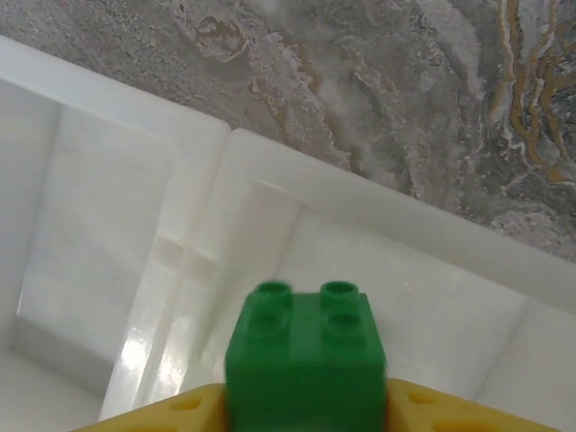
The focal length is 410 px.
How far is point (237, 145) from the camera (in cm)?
9.2
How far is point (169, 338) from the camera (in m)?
0.10
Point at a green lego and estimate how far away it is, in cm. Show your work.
Pixel: (306, 361)
Opposite edges: (226, 388), (384, 388)
Span in the image = 384 - 226 = 158 px
Real span: about 3.1 cm
Distance from the camera = focal length * real span / span in the image = 410 * 3.1 / 158 = 8.0 cm
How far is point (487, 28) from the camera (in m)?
0.15
